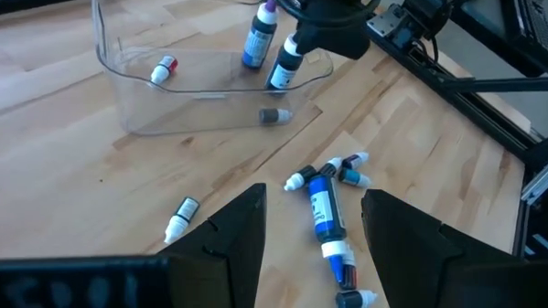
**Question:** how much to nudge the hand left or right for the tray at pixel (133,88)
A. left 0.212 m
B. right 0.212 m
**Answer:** A.

